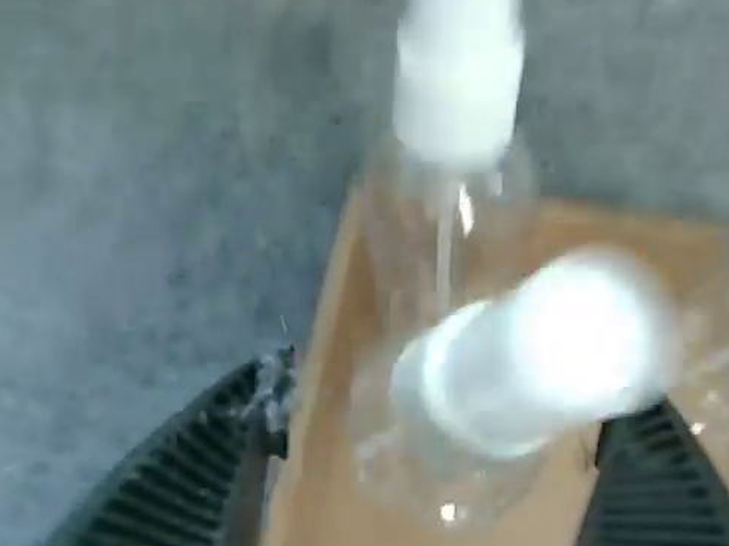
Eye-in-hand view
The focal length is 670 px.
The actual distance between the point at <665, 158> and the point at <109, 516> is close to 21.9 centimetres.
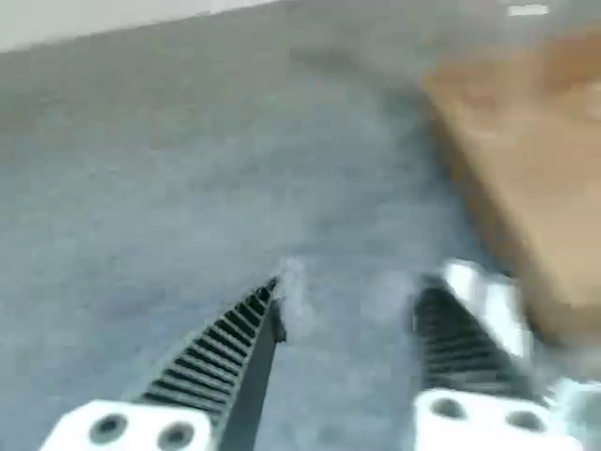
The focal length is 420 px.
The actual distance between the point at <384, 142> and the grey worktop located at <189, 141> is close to 14.1 centimetres.
